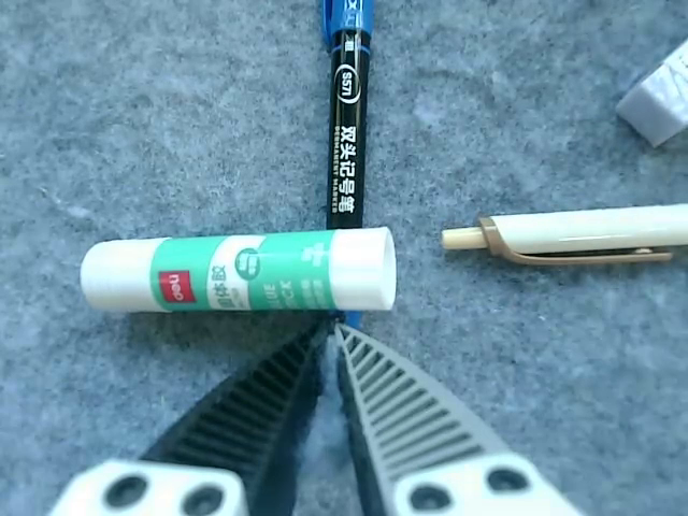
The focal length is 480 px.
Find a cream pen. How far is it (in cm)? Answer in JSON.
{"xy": [581, 233], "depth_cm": 12.6}
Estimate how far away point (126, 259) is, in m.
0.126
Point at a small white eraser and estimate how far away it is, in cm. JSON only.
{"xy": [658, 102], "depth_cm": 12.7}
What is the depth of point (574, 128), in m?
0.137
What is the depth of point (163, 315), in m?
0.144
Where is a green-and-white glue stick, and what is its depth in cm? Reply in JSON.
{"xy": [238, 273], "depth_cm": 11.8}
